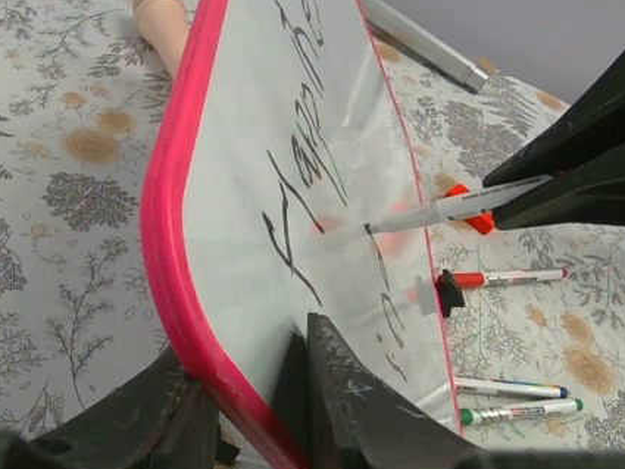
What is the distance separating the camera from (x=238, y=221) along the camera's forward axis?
0.131 meters

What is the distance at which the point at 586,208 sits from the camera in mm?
251

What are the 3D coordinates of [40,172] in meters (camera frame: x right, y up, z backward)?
(-0.188, 0.043, -0.423)

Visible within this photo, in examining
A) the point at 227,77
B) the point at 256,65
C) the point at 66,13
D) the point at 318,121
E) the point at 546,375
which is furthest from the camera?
the point at 66,13

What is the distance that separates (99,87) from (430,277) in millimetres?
319

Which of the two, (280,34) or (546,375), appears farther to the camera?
(546,375)

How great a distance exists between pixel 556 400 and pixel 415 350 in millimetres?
207

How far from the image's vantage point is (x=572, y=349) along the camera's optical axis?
1.656 feet

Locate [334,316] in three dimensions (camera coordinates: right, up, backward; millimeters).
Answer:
(6, -23, -179)

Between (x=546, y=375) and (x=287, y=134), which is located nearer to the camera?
(x=287, y=134)

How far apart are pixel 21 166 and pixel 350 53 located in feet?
0.785

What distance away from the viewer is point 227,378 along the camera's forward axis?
0.345ft

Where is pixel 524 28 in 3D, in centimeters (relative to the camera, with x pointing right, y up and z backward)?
(27.7, 27.2, -85.9)

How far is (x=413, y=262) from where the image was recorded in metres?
0.347

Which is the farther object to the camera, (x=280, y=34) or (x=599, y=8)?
(x=599, y=8)

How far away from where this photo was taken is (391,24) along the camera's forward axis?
78.6 cm

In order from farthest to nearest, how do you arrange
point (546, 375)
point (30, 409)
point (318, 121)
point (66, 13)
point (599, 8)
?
point (599, 8) > point (66, 13) > point (546, 375) > point (30, 409) > point (318, 121)

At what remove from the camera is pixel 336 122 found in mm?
259

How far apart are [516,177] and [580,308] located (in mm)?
336

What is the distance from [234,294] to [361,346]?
0.297 ft

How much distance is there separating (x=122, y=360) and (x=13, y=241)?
0.105 m

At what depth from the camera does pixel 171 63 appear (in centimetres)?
55.2

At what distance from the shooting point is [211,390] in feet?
0.347
